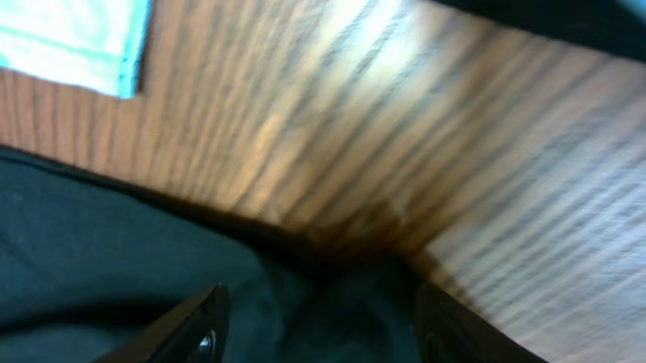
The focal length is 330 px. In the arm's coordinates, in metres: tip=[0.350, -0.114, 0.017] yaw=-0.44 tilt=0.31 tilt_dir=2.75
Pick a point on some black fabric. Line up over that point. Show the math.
Black fabric: pixel (598, 24)
Spot straight below the gripper: (342, 248)
Gap right in the image ≈ 0.054 m
Gap up in the image ≈ 0.073 m
Image right, in the arm's axes = (cos(yaw), sin(yaw)) = (cos(-0.44), sin(-0.44)) = (0.905, -0.426)
Image up, in the arm's axes = (-sin(yaw), cos(yaw)) = (0.426, 0.905)
Move = gap right × image right + gap up × image up = 0.054 × (0.905, -0.426) + 0.073 × (0.426, 0.905) = (0.080, 0.043) m
Target = tip + move = (0.350, -0.114) + (0.080, 0.043) = (0.430, -0.071) m
Distance to move = √(0.080² + 0.043²) = 0.091 m
Lined up before moving (within 0.02 m)? 0.091 ≥ 0.02, so no
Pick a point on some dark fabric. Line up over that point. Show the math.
Dark fabric: pixel (106, 258)
Spot straight below the gripper: (342, 248)
Gap right in the image ≈ -0.125 m
Gap up in the image ≈ -0.038 m
Image right, in the arm's axes = (cos(yaw), sin(yaw)) = (cos(-0.44), sin(-0.44)) = (0.905, -0.426)
Image up, in the arm's axes = (-sin(yaw), cos(yaw)) = (0.426, 0.905)
Move = gap right × image right + gap up × image up = -0.125 × (0.905, -0.426) + (-0.038) × (0.426, 0.905) = (-0.129, 0.019) m
Target = tip + move = (0.350, -0.114) + (-0.129, 0.019) = (0.221, -0.095) m
Distance to move = √((-0.129)² + 0.019²) = 0.130 m
Lined up before moving (within 0.02 m)? 0.130 ≥ 0.02, so no
